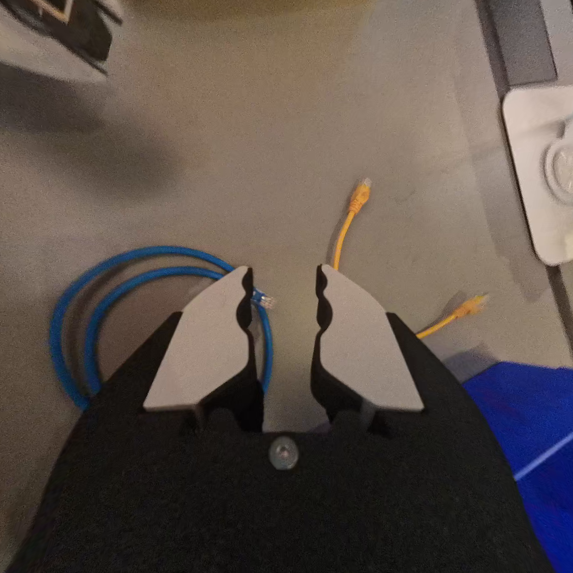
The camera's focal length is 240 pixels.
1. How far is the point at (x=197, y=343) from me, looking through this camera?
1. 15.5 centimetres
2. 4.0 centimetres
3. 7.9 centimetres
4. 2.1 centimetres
3
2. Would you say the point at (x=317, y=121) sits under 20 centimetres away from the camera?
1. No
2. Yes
1
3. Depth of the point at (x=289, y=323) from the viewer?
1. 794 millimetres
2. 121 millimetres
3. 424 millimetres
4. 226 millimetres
4
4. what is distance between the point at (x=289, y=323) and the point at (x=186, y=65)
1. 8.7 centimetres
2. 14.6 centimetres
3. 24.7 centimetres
3
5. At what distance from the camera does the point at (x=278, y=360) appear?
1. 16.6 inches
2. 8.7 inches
2
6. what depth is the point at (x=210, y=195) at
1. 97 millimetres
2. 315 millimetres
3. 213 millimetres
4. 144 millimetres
3
